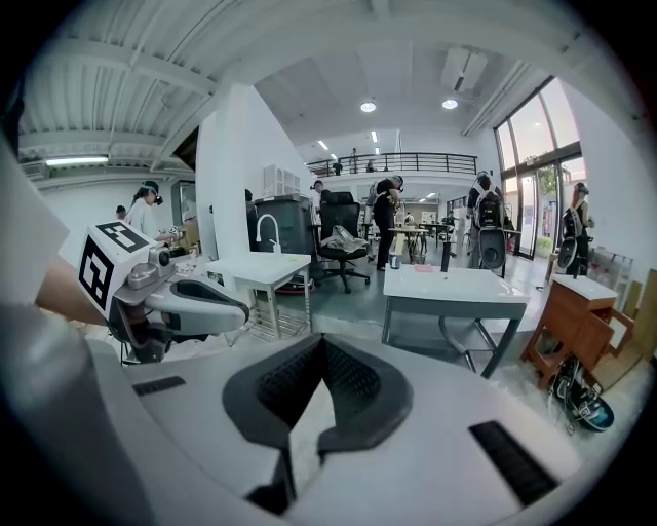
the depth at the spot at pixel (314, 120) (centimetres)? Answer in JSON.
Answer:
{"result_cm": 512}
what is distance of the spot at pixel (466, 229) to the camera
(Unit: centimetres) Answer in JSON.
Answer:
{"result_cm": 458}
what is distance of the spot at pixel (285, 288) to the camera
(Unit: centimetres) Answer in JSON.
Answer:
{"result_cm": 160}
How far away does the spot at pixel (208, 302) sit from the point where this was shot (centimetres)? Answer in JSON.
Answer:
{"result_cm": 14}
